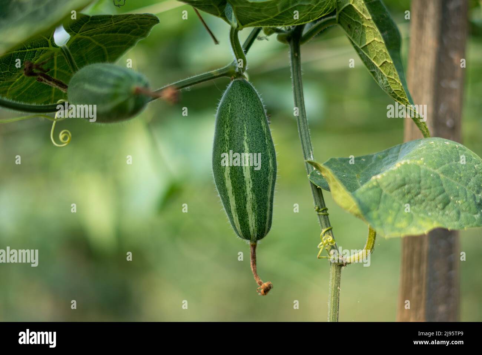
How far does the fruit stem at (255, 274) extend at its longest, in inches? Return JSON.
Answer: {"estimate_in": 0.9}
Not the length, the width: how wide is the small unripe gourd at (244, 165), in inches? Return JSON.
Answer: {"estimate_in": 1.1}
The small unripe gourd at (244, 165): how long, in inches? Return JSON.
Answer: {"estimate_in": 3.8}
